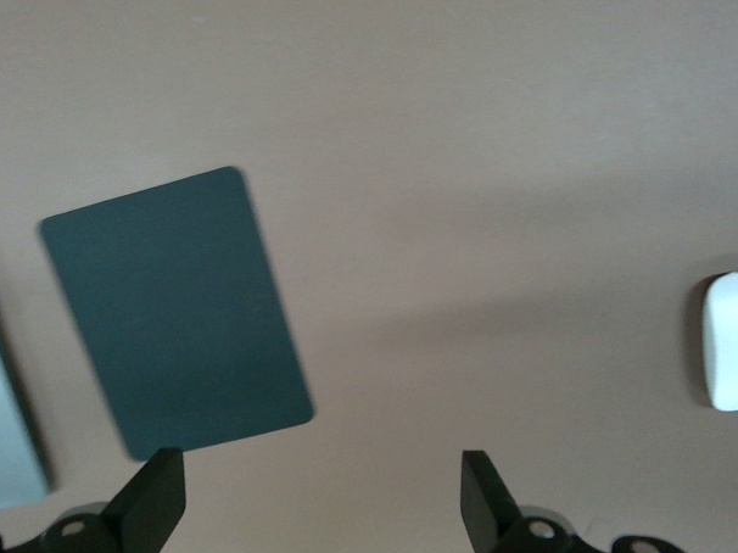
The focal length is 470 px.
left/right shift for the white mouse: right: 28.3 centimeters
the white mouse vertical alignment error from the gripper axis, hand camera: up: 3.9 centimeters
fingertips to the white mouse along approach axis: 18.7 centimeters
